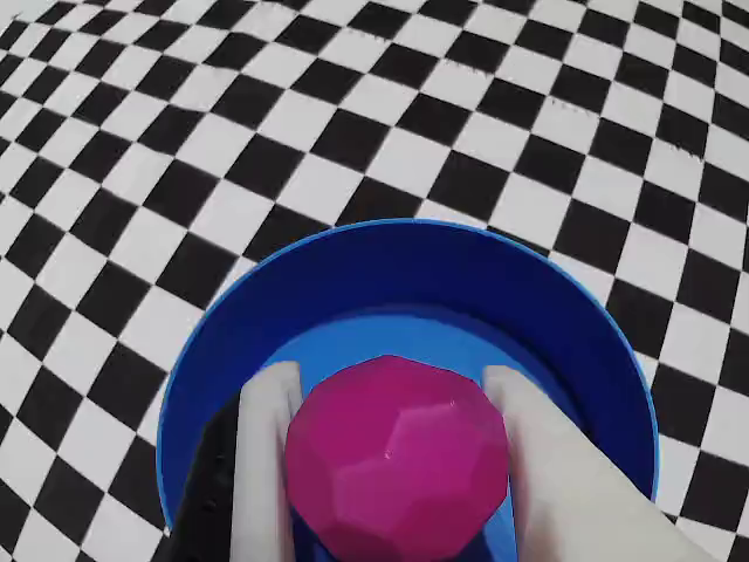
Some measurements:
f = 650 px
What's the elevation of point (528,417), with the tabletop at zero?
It's 5.9 centimetres up.
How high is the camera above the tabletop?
It's 15.7 centimetres up.
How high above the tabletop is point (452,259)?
Its height is 2.6 centimetres.
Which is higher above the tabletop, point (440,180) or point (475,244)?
Point (475,244) is higher.
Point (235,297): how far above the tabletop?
Its height is 3.5 centimetres.
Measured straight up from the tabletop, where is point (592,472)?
Its height is 7.1 centimetres.
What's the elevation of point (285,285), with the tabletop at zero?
Its height is 2.6 centimetres.
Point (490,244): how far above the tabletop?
It's 3.7 centimetres up.
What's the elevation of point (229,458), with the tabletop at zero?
It's 5.9 centimetres up.
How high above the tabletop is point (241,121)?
It's 0.0 centimetres up.
